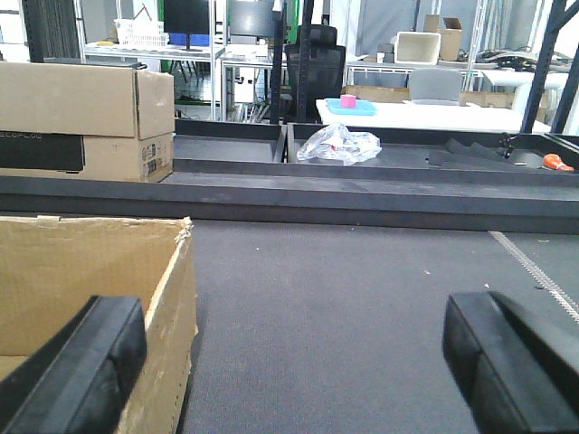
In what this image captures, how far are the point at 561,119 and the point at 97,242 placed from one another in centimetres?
200.7

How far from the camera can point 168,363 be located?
1.331 ft

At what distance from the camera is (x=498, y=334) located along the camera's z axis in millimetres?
91

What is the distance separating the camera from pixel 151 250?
19.32 inches

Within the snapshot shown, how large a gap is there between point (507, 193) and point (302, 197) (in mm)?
584

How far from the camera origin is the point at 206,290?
700mm

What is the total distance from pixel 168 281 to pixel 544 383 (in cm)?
33.3

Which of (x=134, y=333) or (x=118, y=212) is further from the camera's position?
(x=118, y=212)

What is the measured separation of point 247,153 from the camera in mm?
1574

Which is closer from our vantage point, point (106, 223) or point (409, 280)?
point (106, 223)

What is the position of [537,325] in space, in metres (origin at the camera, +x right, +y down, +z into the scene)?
(0.050, 0.025, 0.091)

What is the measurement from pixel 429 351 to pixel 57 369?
0.588 meters

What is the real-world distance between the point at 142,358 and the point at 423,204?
86.5cm

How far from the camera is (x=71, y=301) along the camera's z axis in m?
0.509

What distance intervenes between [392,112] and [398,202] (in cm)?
142.9

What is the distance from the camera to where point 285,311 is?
2.165ft

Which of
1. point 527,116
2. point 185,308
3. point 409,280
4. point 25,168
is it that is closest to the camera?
point 185,308

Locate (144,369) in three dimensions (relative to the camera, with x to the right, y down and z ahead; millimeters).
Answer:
(-103, 119, 319)

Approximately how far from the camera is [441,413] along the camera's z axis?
1.656ft

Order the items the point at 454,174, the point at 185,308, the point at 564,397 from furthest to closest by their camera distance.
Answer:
the point at 454,174 → the point at 185,308 → the point at 564,397

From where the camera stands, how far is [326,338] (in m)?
0.610

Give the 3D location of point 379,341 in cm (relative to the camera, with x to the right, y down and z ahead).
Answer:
(12.2, 19.0, 60.9)

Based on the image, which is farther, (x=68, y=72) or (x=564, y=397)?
(x=68, y=72)
